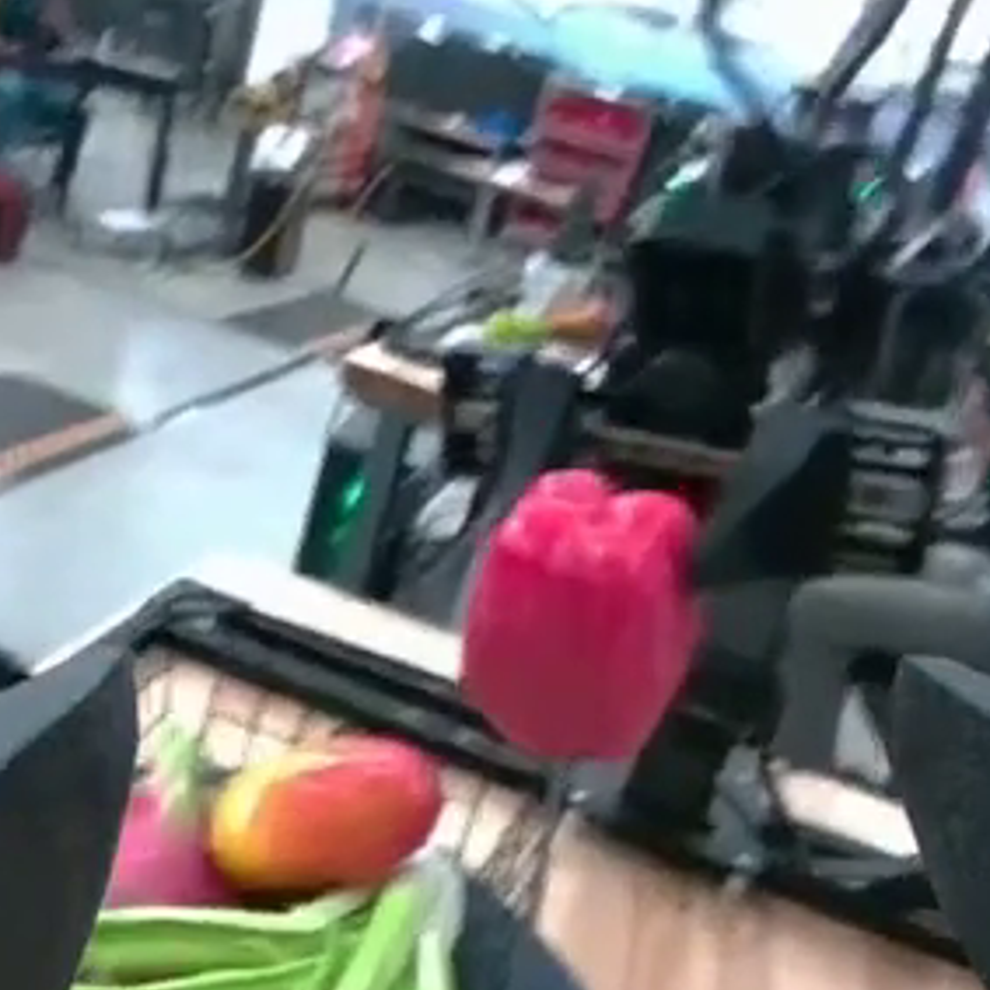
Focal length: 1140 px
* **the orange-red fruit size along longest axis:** 9.8cm
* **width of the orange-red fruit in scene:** 6.0cm
